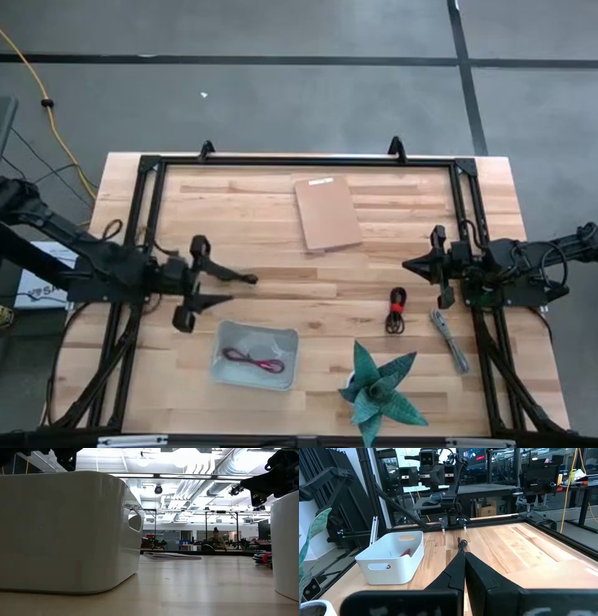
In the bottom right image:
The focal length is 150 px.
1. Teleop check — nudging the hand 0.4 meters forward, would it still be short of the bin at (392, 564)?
no
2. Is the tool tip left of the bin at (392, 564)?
no
